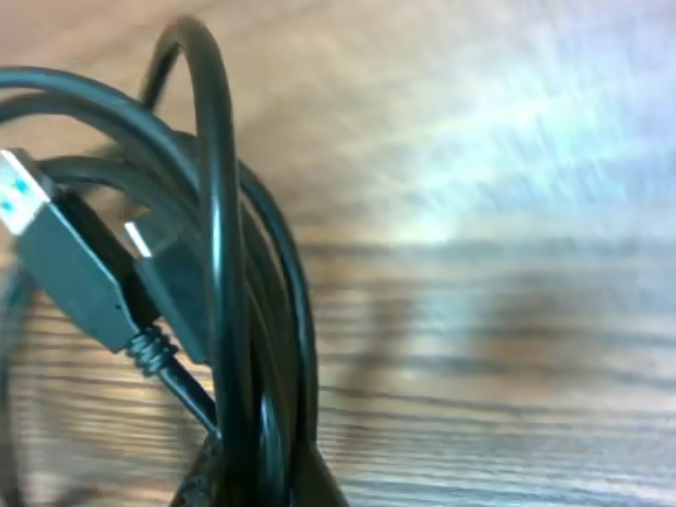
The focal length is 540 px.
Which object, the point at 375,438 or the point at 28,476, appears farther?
the point at 28,476

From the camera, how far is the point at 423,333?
0.148 m

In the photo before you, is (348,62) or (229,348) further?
(348,62)

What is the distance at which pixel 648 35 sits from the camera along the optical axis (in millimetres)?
138

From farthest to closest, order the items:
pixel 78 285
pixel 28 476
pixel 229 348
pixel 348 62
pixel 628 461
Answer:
pixel 28 476, pixel 348 62, pixel 628 461, pixel 78 285, pixel 229 348

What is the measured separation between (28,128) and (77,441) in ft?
0.383

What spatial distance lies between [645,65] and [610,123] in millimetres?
15

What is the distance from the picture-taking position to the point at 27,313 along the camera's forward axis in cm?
18.7

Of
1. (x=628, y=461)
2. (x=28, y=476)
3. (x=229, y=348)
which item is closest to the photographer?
(x=229, y=348)

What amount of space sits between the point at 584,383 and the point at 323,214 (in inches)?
3.15

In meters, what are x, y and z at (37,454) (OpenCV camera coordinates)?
(-0.110, 0.074, 0.183)

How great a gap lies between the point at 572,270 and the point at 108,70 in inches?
6.30

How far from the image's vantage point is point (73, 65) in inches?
7.36

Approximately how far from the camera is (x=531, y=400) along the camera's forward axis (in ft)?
0.461

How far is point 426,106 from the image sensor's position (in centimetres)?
15.1

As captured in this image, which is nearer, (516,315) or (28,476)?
(516,315)

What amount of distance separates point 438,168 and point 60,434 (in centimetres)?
15.6

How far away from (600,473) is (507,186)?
74 mm

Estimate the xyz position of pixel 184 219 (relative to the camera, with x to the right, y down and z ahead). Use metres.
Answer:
(-0.027, -0.006, 0.093)

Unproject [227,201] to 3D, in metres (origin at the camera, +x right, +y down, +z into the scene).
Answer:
(-0.017, -0.008, 0.080)

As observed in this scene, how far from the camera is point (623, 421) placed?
0.441 feet

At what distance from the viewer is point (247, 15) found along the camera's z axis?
0.168 metres

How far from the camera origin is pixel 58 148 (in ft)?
0.611
